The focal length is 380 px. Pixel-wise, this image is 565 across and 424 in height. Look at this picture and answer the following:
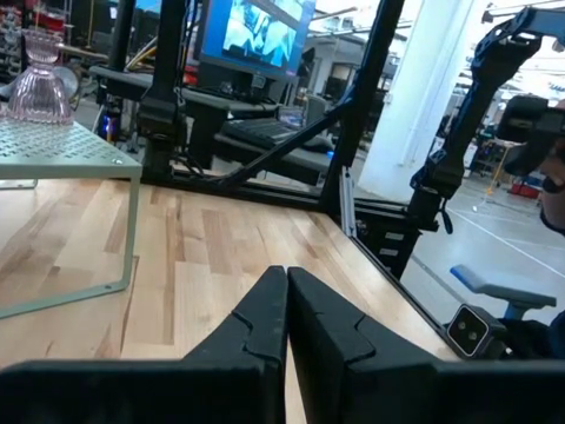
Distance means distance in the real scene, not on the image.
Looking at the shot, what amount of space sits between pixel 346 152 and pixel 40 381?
76.4 cm

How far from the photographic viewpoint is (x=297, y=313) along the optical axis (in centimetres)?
8.8

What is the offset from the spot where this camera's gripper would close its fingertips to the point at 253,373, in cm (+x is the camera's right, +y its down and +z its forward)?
(-0.4, -0.5, -7.5)

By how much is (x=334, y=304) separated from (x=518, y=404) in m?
0.044

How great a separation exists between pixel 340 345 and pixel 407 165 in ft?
12.325

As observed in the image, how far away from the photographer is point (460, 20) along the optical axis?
315.4cm

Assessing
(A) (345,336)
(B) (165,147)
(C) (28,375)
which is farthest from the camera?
(B) (165,147)

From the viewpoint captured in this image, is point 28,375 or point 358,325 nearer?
point 28,375

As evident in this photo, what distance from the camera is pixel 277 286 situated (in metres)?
0.089

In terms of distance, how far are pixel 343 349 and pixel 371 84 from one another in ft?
2.393

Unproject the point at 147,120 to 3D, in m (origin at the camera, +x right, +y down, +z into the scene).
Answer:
(-0.232, -0.157, 0.639)

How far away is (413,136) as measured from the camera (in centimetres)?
350.3

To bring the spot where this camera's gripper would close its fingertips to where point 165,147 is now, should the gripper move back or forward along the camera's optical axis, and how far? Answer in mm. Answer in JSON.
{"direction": "forward", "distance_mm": 559}

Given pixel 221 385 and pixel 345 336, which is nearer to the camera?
pixel 221 385

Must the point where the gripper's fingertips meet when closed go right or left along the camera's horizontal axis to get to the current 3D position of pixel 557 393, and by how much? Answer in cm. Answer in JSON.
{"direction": "right", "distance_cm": 2.5}

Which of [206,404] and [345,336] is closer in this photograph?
[206,404]

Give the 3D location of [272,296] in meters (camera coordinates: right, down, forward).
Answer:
(-0.002, 0.019, 0.084)

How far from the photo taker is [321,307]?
0.079 m

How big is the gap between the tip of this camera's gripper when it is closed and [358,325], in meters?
0.041

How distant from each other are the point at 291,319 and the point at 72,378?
0.062 metres

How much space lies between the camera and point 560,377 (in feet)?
0.123

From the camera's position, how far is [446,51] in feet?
10.633

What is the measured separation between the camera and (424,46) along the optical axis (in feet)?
10.801

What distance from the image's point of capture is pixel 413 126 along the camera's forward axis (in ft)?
11.386

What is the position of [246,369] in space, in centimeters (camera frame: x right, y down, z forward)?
(-0.3, 1.5, 3.5)

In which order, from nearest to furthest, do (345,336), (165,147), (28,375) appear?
1. (28,375)
2. (345,336)
3. (165,147)
